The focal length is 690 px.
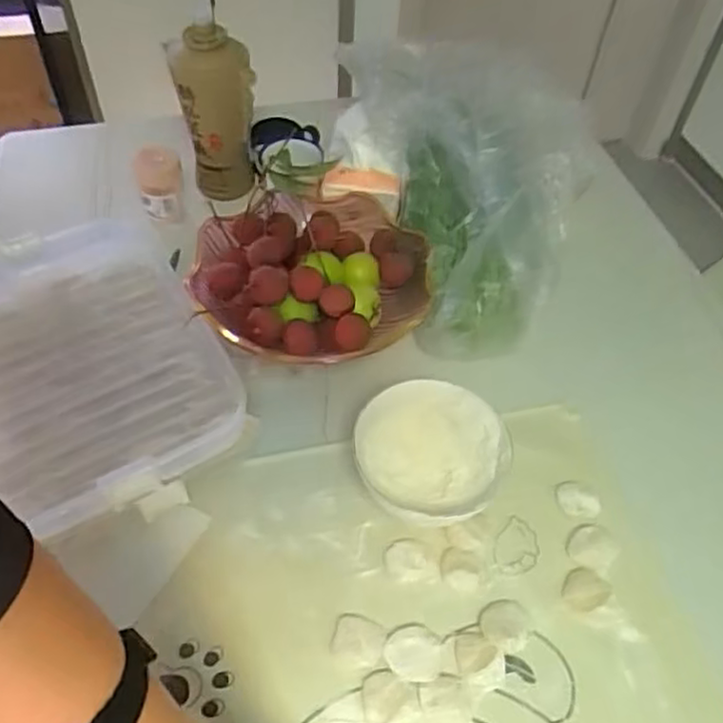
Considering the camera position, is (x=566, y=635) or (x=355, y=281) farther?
(x=355, y=281)

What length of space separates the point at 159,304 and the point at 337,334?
0.567ft

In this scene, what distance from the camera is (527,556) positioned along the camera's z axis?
58.0 cm

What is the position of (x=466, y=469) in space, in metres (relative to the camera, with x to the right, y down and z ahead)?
(0.093, 0.096, 0.615)

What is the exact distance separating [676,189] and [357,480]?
1.777 meters

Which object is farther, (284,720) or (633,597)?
(633,597)

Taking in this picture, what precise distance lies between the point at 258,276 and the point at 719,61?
1721 millimetres

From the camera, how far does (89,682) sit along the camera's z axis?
1.033 ft

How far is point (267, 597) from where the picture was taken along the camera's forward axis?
0.553 m

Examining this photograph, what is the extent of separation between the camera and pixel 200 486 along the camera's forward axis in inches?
23.53

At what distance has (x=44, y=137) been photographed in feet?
2.814

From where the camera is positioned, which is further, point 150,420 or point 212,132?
point 212,132

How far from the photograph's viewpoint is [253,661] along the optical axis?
523mm

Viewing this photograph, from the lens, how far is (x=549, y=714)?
50.9 cm

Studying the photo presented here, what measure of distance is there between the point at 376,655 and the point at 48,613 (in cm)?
28.1

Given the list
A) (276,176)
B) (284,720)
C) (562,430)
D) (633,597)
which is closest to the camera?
(284,720)

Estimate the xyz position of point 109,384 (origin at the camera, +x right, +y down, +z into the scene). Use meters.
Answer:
(-0.222, 0.021, 0.613)

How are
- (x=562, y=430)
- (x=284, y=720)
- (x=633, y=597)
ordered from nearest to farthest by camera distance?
1. (x=284, y=720)
2. (x=633, y=597)
3. (x=562, y=430)

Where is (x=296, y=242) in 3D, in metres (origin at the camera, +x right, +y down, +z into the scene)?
(-0.067, -0.122, 0.709)

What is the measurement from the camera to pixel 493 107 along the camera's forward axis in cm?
68.9

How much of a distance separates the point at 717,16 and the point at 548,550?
1.726 metres

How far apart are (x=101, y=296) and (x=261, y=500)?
260mm

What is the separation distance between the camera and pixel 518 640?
52.1cm
